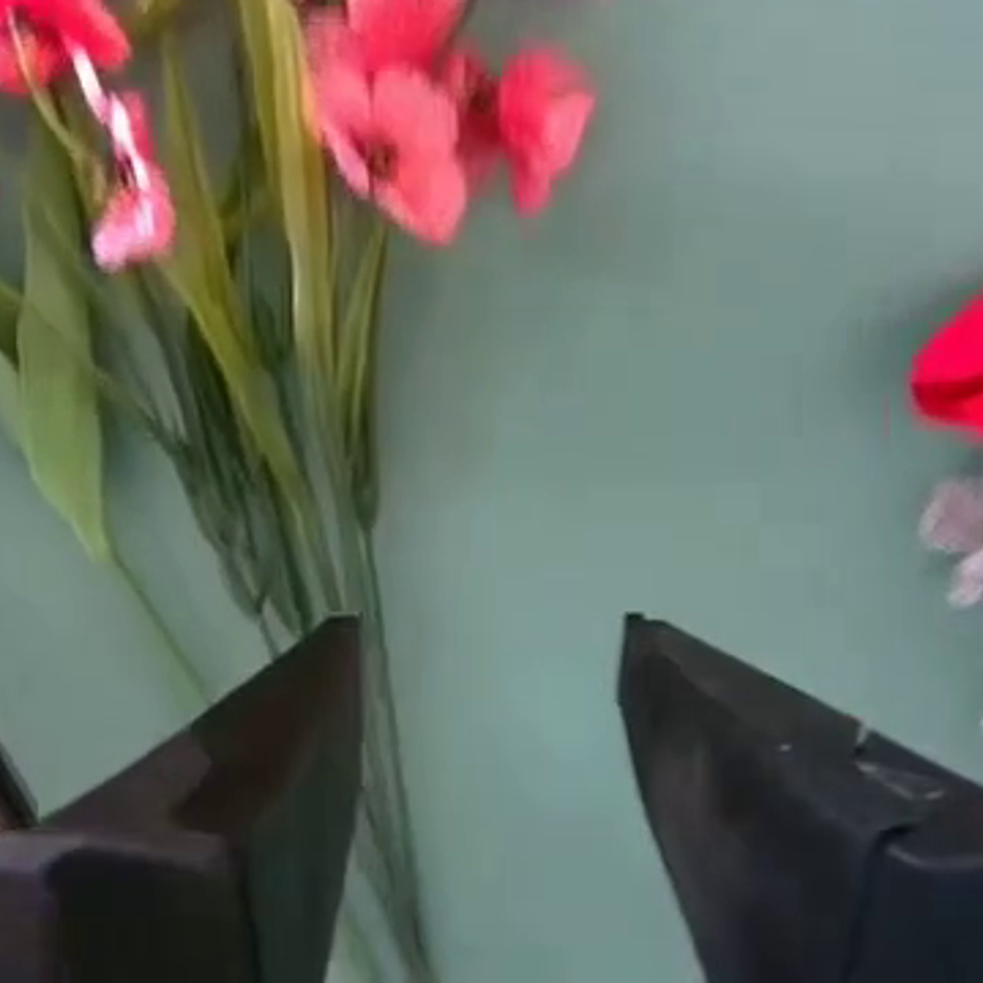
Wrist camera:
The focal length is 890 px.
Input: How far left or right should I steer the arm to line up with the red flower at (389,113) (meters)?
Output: 0.015 m left or so.
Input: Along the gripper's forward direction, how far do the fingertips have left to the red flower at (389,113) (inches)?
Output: 2.7 in along the approach axis.
